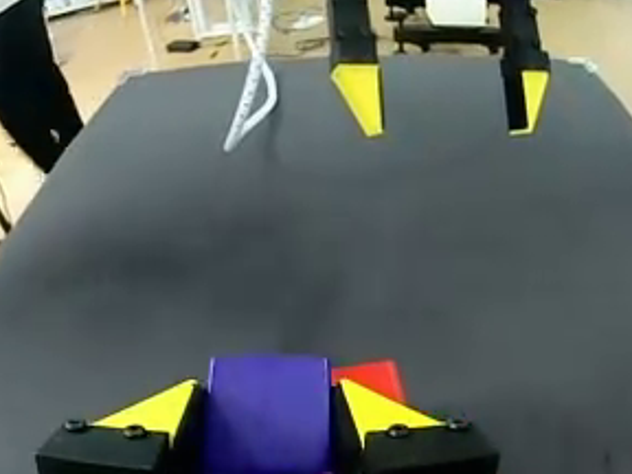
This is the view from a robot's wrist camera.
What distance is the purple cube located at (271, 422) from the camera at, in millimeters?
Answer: 97 mm
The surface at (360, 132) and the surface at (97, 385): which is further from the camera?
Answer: the surface at (360, 132)
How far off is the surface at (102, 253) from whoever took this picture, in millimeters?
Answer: 365 mm
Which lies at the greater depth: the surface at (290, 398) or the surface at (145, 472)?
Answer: the surface at (290, 398)
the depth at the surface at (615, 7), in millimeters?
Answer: 2963 mm
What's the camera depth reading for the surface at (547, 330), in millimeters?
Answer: 281 mm
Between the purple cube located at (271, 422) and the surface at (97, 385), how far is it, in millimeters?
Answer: 233 mm
